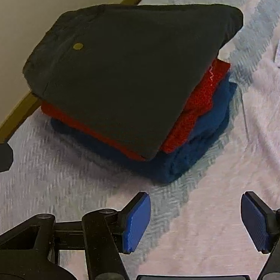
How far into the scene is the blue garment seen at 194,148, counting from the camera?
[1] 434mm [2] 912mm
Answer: 1
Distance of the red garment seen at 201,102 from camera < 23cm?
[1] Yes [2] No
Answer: 2
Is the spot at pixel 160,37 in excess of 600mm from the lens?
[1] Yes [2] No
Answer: 2
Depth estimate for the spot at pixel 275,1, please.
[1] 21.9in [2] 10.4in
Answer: 1
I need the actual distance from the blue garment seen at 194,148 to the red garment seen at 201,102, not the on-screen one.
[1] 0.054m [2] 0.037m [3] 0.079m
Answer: 3
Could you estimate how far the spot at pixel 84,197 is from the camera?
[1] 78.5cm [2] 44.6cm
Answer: 2
